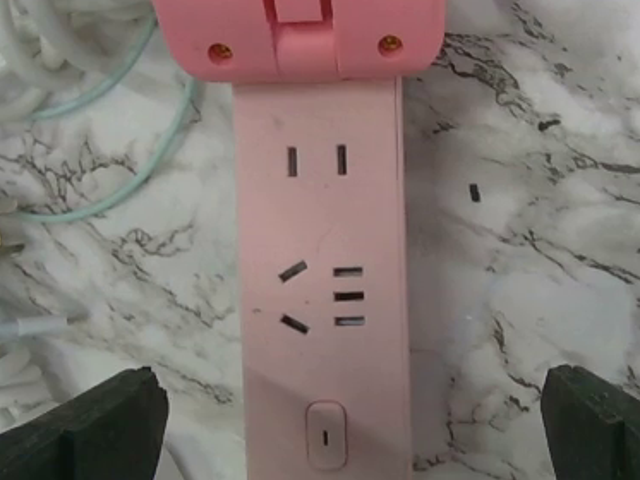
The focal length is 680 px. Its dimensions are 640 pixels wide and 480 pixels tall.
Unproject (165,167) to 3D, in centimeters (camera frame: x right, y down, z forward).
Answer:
(-5.2, -2.4, 23.9)

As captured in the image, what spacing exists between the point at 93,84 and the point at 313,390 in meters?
0.143

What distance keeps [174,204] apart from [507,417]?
13.1cm

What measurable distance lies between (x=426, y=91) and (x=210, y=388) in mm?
124

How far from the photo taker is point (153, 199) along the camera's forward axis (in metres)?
0.241

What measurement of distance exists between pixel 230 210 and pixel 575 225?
11.1 cm

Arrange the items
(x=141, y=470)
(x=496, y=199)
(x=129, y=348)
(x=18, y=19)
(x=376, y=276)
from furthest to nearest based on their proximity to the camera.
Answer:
1. (x=129, y=348)
2. (x=18, y=19)
3. (x=496, y=199)
4. (x=376, y=276)
5. (x=141, y=470)

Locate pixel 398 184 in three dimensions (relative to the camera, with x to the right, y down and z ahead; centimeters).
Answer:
(2.0, -1.4, 17.2)

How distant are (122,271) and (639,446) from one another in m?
0.197

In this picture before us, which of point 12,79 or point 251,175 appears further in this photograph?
point 12,79

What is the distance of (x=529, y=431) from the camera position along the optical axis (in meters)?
0.193

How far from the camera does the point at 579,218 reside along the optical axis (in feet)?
0.609

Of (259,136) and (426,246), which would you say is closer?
(259,136)

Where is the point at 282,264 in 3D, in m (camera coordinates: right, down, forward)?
(-0.009, 0.007, 0.176)

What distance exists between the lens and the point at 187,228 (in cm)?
23.7

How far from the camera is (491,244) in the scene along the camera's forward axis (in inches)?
7.71

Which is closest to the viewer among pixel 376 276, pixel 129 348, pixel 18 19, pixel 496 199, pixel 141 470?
pixel 141 470

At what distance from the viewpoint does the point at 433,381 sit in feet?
0.671

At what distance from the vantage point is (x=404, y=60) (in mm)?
160

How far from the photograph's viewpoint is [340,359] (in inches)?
6.77

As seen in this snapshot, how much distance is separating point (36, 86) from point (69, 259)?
62mm

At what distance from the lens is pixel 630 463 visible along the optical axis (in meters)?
0.093

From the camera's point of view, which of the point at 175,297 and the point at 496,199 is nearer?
the point at 496,199
